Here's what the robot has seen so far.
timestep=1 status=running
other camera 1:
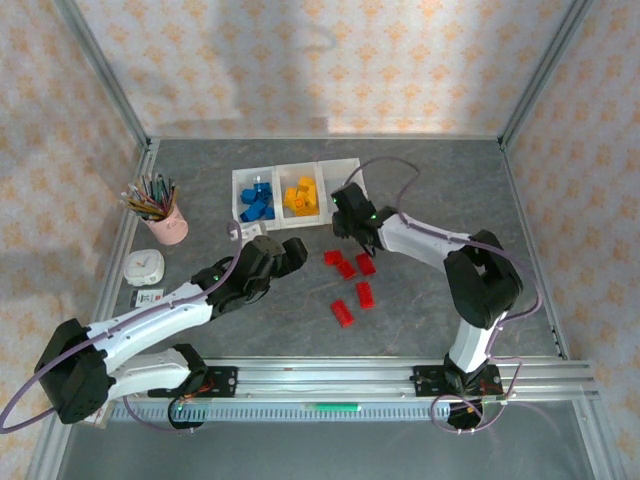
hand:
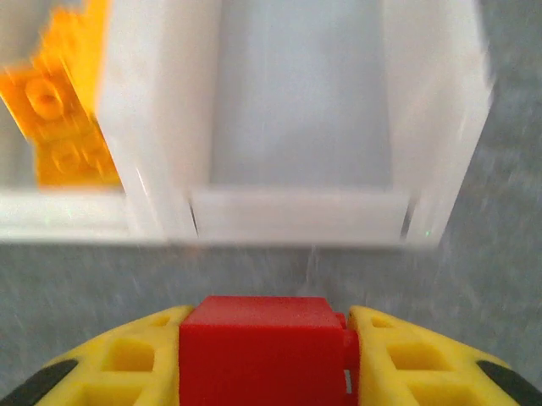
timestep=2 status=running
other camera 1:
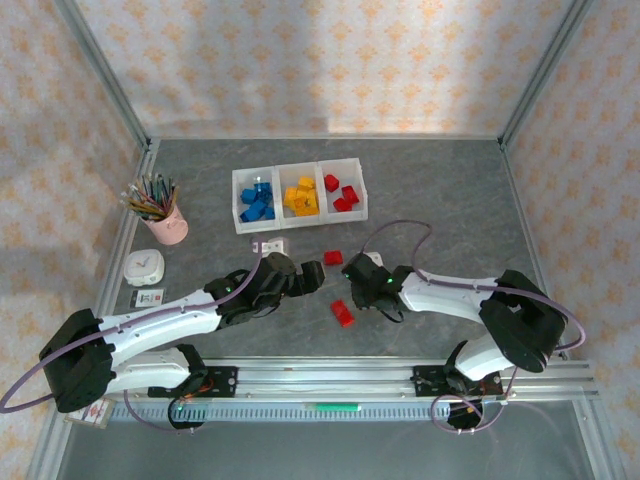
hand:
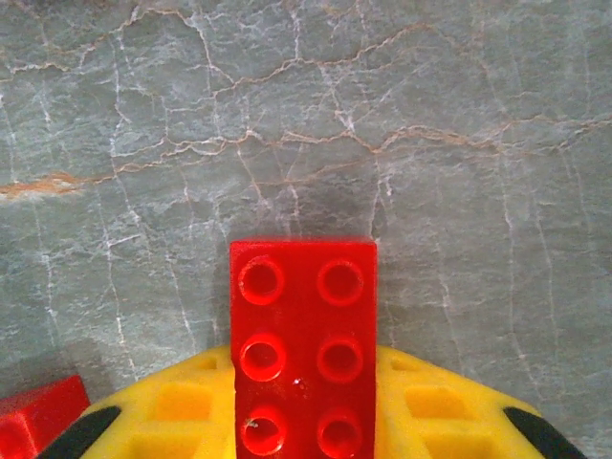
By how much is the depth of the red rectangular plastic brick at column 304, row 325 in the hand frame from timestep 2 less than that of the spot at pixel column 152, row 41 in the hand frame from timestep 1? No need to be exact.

0.04 metres

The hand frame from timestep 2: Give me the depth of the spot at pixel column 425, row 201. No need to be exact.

0.10 metres

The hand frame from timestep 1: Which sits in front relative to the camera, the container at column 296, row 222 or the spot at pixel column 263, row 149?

the container at column 296, row 222

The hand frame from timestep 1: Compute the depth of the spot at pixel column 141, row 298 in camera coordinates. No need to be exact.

0.18 metres

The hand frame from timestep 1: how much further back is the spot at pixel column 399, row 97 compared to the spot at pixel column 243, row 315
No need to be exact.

0.09 metres

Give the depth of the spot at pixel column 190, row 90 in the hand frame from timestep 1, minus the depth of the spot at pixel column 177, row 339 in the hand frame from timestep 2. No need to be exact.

0.05 metres

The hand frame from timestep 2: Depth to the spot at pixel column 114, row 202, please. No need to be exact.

0.10 metres

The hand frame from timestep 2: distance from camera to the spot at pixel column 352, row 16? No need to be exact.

0.09 metres

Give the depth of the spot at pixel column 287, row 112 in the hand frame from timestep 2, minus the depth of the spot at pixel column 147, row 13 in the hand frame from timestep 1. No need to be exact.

-0.02 metres

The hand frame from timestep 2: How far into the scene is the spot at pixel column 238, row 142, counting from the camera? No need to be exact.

0.10 metres

